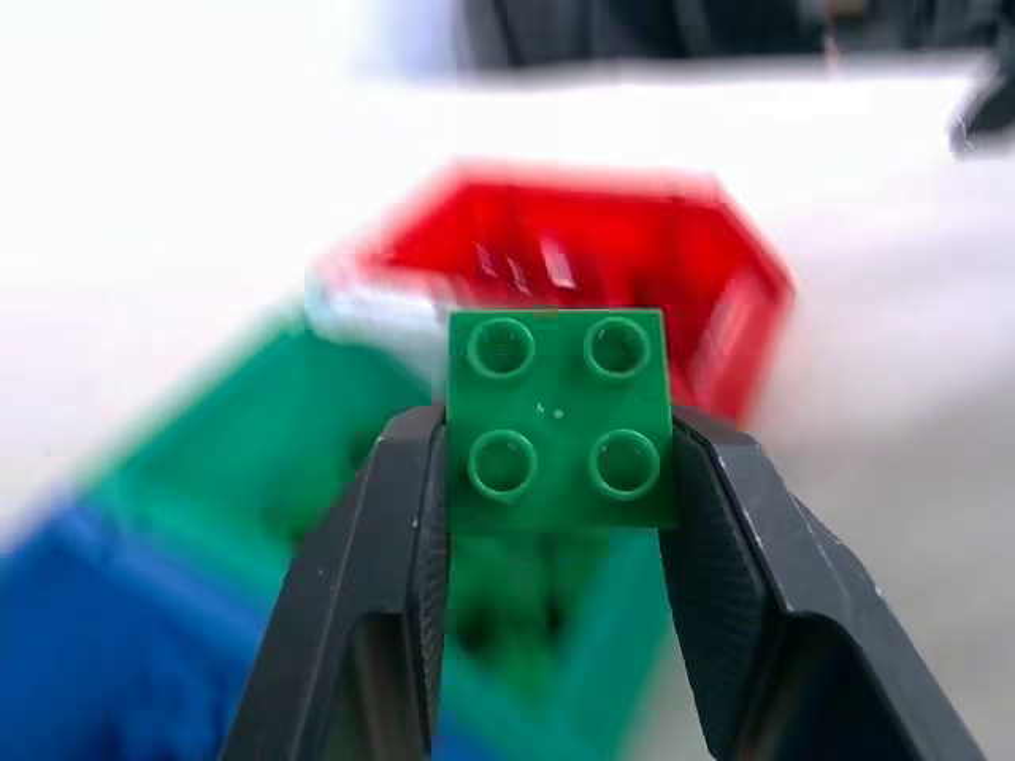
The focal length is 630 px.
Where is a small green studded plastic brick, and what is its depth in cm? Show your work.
Location: (559, 395)
Endpoints: (448, 422), (670, 418)
Size in pixels = sqrt((670 - 448)^2 + (422 - 418)^2) = 222 px
Real size: about 3.0 cm
Distance from the camera = focal length * real size / size in pixels = 630 * 3.0 / 222 = 8.5 cm
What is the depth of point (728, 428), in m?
0.08
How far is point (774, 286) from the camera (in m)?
0.28
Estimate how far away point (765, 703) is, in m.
0.06
